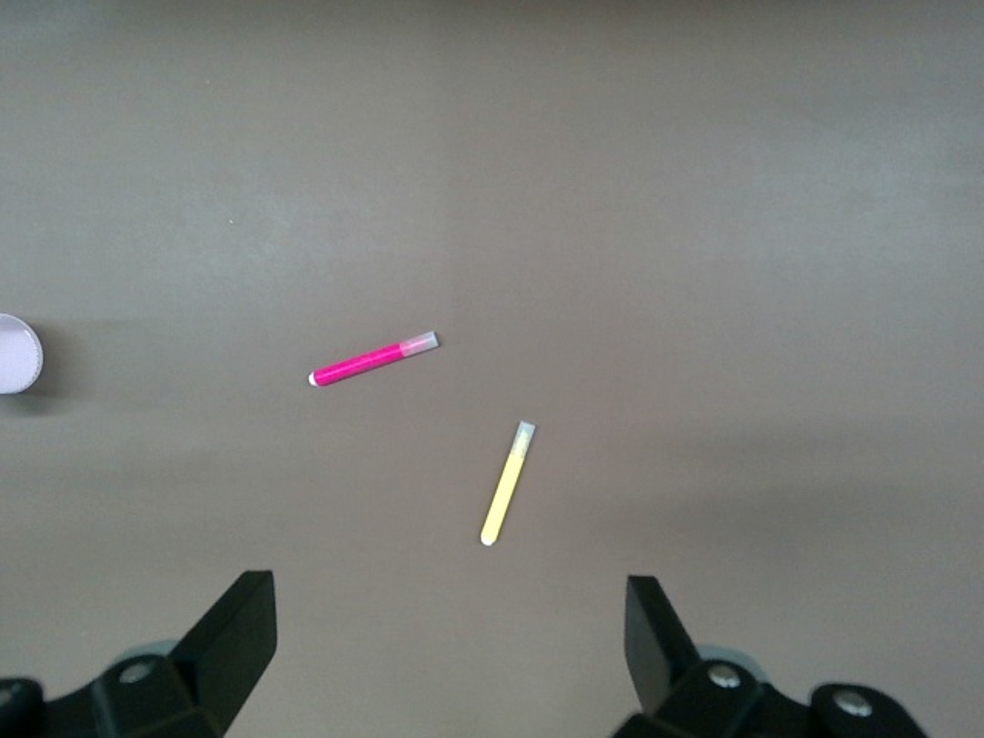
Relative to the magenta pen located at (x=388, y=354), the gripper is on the right.
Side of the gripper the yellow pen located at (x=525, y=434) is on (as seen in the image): right
